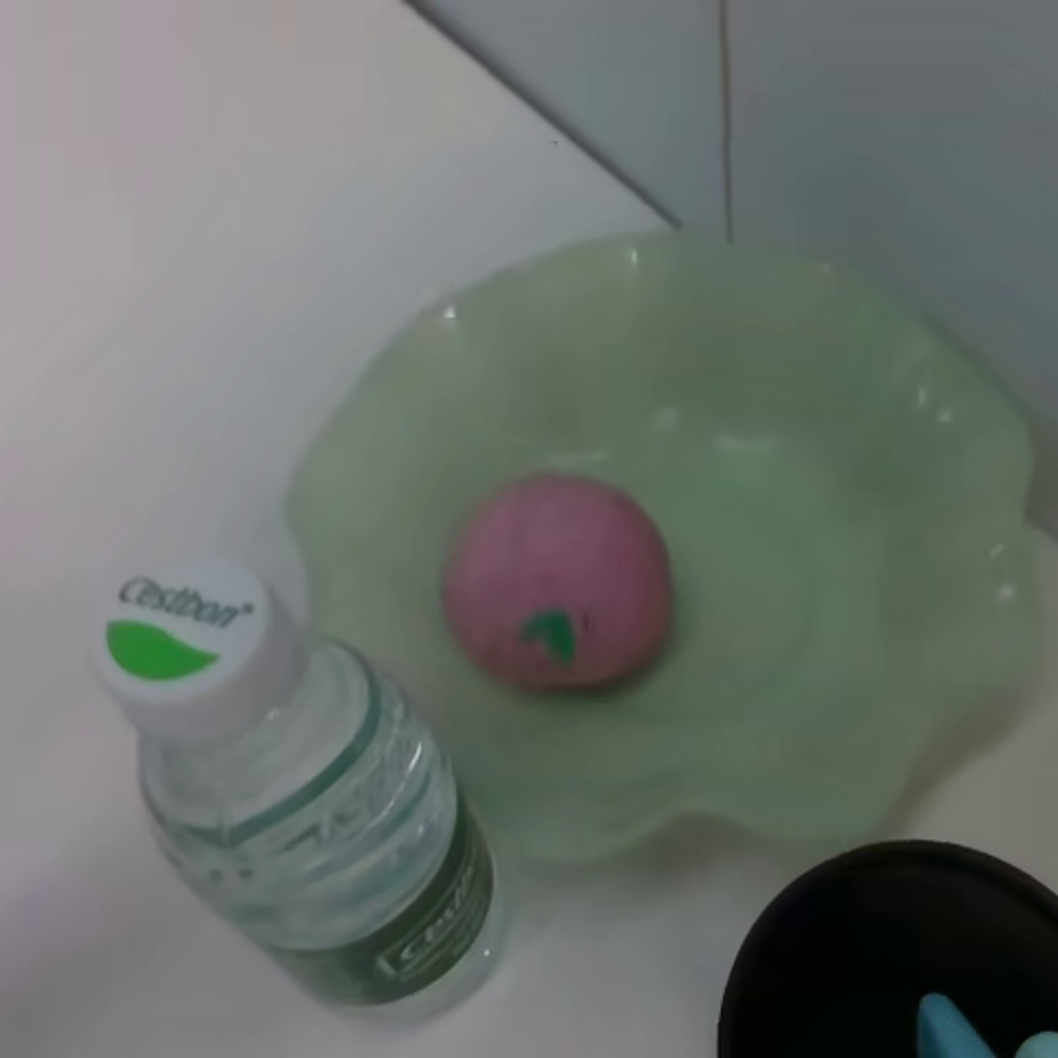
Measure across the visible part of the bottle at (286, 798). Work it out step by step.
Actual span ≈ 5.8 cm
Edge pixels: (203, 896), (387, 680)
Span in pixels = √((387 − 203)² + (896 − 680)²) = 284 px
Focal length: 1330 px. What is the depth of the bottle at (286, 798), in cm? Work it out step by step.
Distance from the camera = focal length × actual span ÷ span in pixels = 1330 × 5.8 ÷ 284 = 27.2 cm
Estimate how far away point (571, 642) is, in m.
0.380
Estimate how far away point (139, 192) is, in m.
0.548
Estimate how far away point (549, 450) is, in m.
0.456
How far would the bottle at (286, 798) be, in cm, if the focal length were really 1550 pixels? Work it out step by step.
Distance from the camera = focal length × actual span ÷ span in pixels = 1550 × 5.8 ÷ 284 = 31.7 cm
